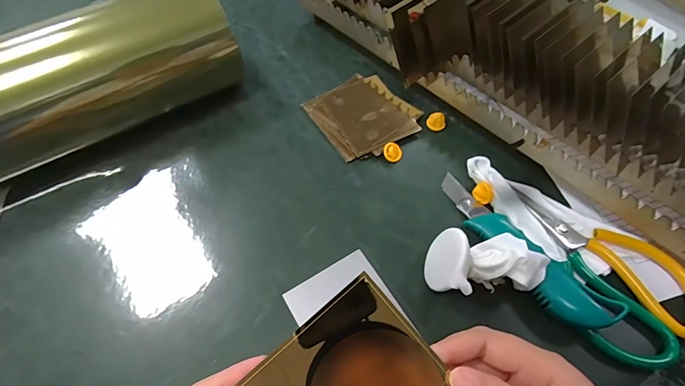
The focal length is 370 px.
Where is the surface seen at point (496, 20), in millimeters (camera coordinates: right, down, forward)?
(141, -158, 341)

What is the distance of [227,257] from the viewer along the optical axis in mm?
332

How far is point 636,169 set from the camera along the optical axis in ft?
1.089

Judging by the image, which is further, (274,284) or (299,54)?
(299,54)

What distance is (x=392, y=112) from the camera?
416 millimetres

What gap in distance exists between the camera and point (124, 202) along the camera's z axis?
0.361m

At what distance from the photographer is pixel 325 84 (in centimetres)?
45.5

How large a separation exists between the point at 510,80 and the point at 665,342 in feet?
0.837

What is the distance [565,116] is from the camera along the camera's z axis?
13.39 inches

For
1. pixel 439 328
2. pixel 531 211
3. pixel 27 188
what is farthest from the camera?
pixel 27 188

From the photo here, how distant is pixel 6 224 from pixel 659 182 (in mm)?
609

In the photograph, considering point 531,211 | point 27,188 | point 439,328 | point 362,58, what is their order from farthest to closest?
1. point 362,58
2. point 27,188
3. point 531,211
4. point 439,328

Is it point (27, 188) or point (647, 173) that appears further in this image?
point (27, 188)

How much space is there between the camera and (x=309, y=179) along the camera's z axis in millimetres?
383

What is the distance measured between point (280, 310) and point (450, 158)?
23.2cm

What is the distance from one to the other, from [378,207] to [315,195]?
0.064m

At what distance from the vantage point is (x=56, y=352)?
11.54 inches

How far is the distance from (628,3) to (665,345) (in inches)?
17.85

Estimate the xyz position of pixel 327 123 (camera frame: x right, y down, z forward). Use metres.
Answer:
(-0.017, -0.078, 0.416)

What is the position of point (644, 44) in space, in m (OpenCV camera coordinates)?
(0.279, -0.137, 0.343)

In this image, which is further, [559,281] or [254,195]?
[254,195]

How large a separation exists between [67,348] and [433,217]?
32.5 centimetres

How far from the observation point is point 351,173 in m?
0.383
